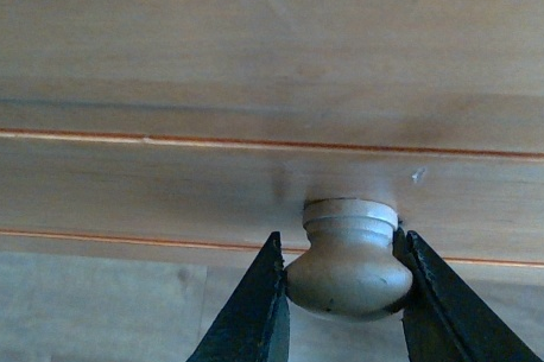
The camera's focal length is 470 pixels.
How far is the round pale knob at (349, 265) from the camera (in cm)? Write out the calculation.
Real size: about 2.1 cm
Opposite edges: (349, 199), (349, 318)
Apparent size = 318 - 199 = 119 px
Distance from the camera = focal length * real size / apparent size = 470 * 2.1 / 119 = 8.3 cm
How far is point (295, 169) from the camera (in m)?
0.079
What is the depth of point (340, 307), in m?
0.083
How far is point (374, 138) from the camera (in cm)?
7.0
